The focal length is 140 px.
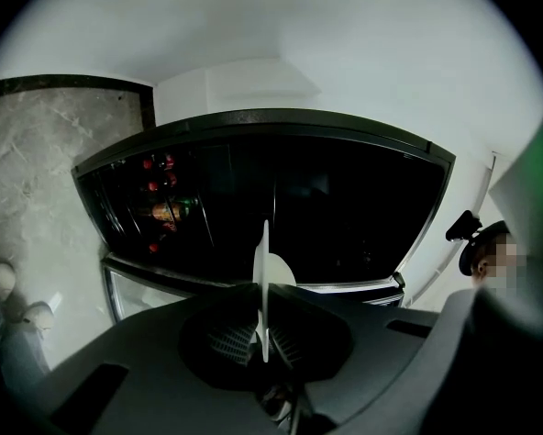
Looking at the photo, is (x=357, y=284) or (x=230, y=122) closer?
(x=230, y=122)

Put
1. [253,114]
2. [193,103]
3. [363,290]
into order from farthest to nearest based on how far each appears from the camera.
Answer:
1. [193,103]
2. [363,290]
3. [253,114]

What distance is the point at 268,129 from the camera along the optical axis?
152 millimetres

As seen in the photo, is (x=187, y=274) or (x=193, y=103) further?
(x=193, y=103)

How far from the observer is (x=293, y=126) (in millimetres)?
148

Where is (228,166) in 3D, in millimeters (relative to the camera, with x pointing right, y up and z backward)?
(-146, 176, -445)

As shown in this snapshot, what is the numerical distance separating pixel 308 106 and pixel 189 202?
57.5 centimetres

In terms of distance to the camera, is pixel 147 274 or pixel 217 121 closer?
pixel 217 121

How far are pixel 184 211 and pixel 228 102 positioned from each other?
17.66 inches

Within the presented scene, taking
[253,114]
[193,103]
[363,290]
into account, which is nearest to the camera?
[253,114]

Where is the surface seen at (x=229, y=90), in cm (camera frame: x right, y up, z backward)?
(-15.5, 49.0, -40.5)

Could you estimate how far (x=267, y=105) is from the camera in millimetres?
450

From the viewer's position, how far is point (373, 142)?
0.15 m

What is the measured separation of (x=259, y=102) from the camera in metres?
0.44

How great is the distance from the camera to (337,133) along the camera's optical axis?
147mm

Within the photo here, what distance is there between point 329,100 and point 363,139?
47.7cm

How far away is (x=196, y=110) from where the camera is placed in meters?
0.43

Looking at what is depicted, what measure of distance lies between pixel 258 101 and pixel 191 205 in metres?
0.46

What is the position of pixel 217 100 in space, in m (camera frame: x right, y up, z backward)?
(-0.206, 0.462, -0.424)

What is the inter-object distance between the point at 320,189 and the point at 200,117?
435mm

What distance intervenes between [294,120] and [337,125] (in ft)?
0.17

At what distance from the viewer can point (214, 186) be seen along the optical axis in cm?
48.1

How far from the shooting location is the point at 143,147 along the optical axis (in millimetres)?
160
